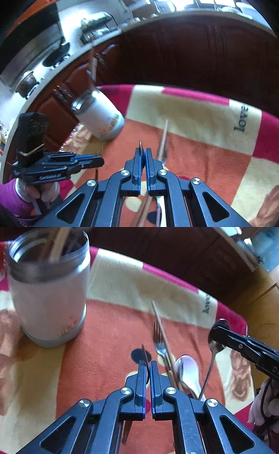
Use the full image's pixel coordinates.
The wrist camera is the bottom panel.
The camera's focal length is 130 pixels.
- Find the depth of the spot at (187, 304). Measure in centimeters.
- 29.0 centimeters
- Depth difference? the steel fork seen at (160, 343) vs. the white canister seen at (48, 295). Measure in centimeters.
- 15.6 centimeters
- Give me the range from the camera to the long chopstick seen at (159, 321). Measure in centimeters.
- 24.1 centimeters
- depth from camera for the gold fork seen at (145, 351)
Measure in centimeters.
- 22.3 centimeters
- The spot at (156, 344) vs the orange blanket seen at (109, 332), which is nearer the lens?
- The orange blanket seen at (109, 332)
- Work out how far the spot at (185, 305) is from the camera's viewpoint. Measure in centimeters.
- 28.8 centimeters
